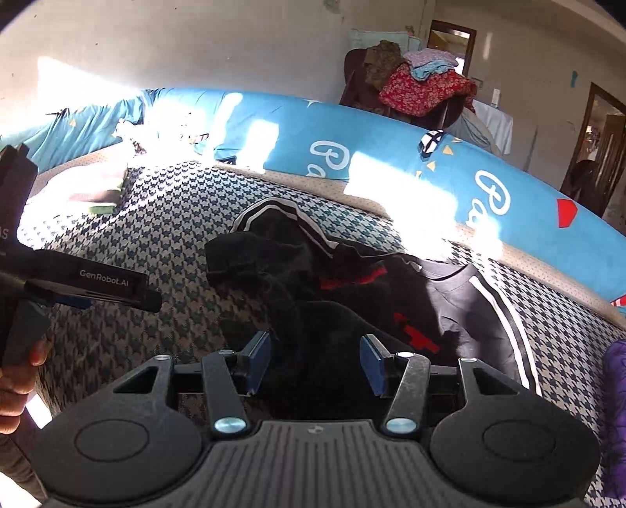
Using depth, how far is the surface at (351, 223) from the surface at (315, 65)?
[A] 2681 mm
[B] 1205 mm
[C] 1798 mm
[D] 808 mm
[B] 1205 mm
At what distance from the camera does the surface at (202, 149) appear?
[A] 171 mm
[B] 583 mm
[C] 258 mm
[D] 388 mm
[B] 583 mm
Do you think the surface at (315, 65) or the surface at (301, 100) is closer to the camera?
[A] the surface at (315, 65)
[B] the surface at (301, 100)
[B] the surface at (301, 100)
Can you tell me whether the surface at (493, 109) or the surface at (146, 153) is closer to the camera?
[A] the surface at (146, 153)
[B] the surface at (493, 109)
[A] the surface at (146, 153)
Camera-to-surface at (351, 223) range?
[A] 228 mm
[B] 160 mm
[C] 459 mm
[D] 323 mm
[C] 459 mm
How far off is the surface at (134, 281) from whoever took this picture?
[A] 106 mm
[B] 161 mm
[B] 161 mm
